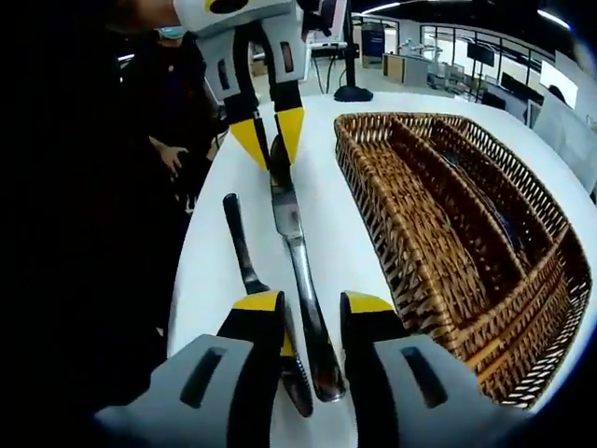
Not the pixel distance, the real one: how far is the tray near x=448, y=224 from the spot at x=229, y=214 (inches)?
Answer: about 8.7 inches
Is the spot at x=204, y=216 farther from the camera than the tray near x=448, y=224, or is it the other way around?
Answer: the spot at x=204, y=216
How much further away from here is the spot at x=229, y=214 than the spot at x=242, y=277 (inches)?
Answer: about 1.9 inches
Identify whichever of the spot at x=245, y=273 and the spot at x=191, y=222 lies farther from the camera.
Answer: the spot at x=191, y=222
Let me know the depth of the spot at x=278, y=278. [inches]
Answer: about 5.8 inches
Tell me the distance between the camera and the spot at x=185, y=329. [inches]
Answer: about 4.5 inches
